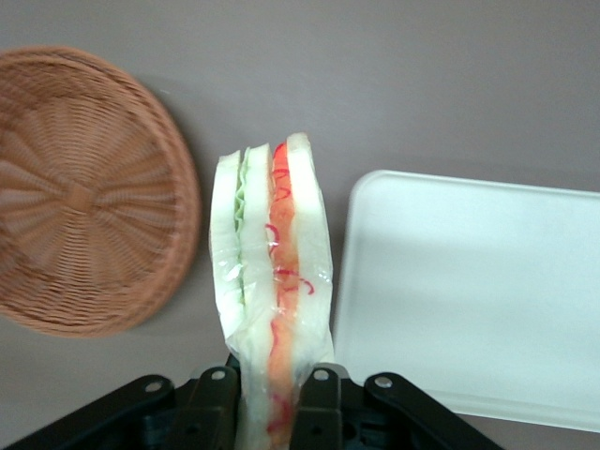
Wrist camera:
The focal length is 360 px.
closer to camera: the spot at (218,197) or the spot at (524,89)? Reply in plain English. The closer one is the spot at (218,197).
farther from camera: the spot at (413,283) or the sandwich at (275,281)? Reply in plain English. The spot at (413,283) sits farther back.
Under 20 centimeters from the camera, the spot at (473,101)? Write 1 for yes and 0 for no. 0
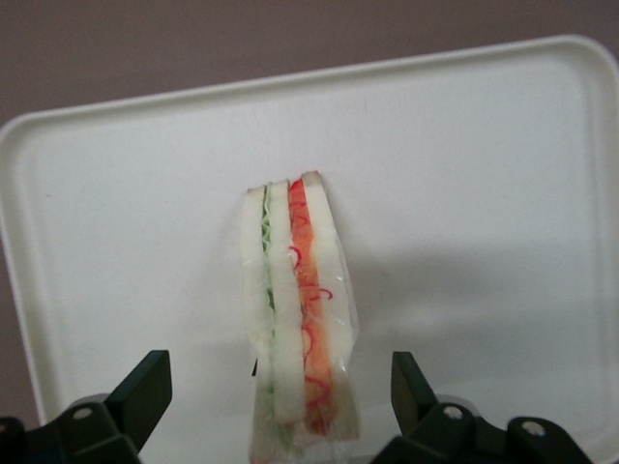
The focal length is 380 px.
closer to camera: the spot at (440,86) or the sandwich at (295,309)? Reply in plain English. The closer one is the sandwich at (295,309).
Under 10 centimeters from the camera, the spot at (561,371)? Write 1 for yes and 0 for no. 0
